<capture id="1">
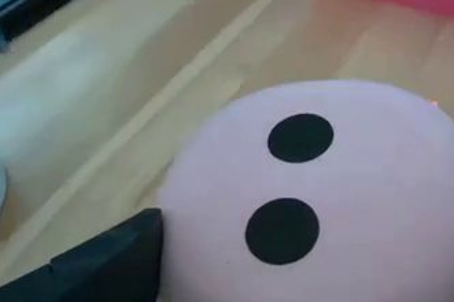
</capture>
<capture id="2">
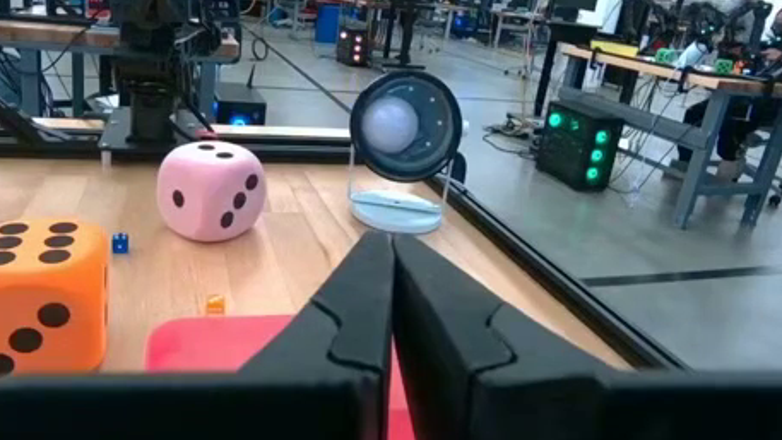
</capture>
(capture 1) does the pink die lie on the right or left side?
Right
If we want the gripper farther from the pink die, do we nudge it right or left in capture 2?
Right
